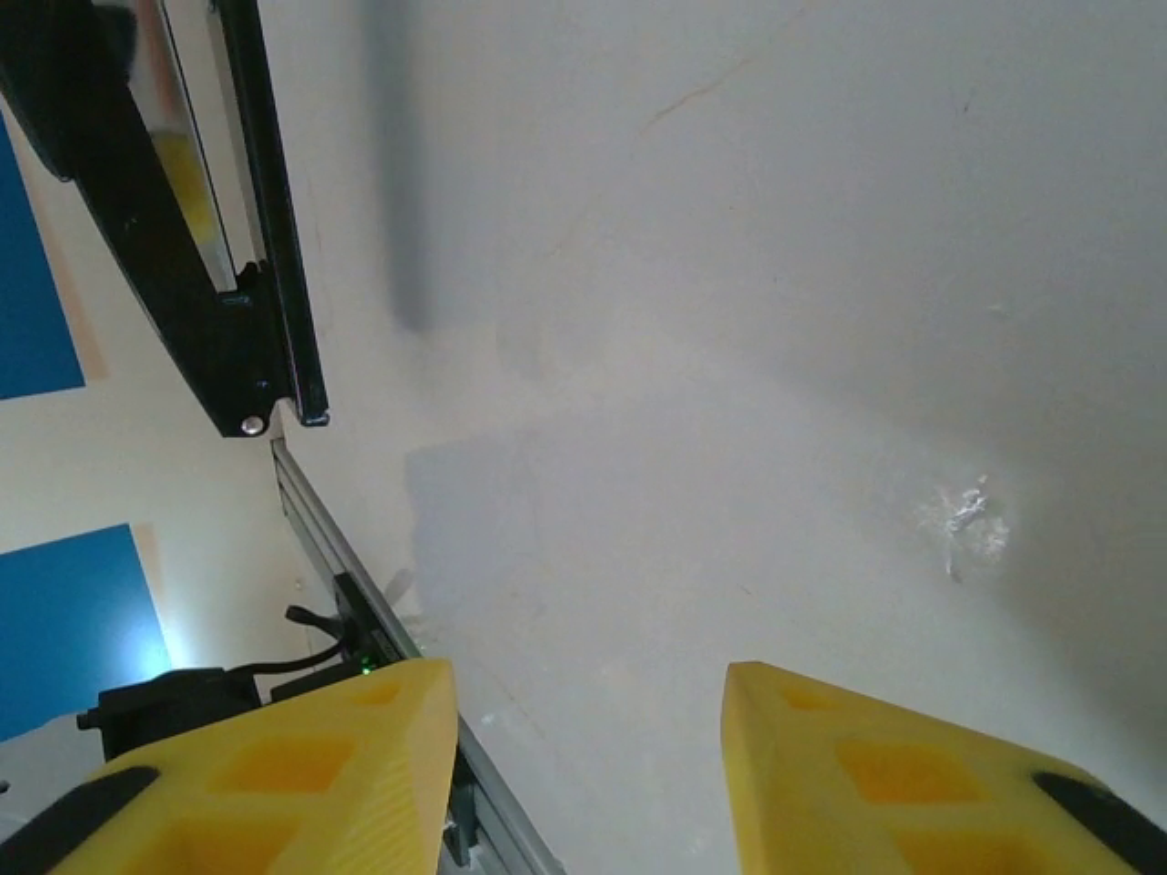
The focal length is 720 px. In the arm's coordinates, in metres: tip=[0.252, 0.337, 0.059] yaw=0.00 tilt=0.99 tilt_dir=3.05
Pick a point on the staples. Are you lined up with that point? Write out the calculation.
Staples: pixel (961, 516)
Where the gripper would land if lowered straight down: (832, 581)
Error right in the image ≈ 0.018 m
Error up in the image ≈ 0.020 m
Image right, in the arm's axes = (cos(yaw), sin(yaw)) = (cos(0.00), sin(0.00)) = (1.000, 0.000)
Image up, in the arm's axes = (-sin(yaw), cos(yaw)) = (0.000, 1.000)
Move = error right × image right + error up × image up = 0.018 × (1.000, 0.000) + 0.020 × (0.000, 1.000) = (0.018, 0.020) m
New position = tip + move = (0.252, 0.337) + (0.018, 0.020) = (0.270, 0.357) m
Distance to move = √(0.018² + 0.020²) = 0.027 m
Lined up (within 0.02 m)? 0.027 ≥ 0.02, so no
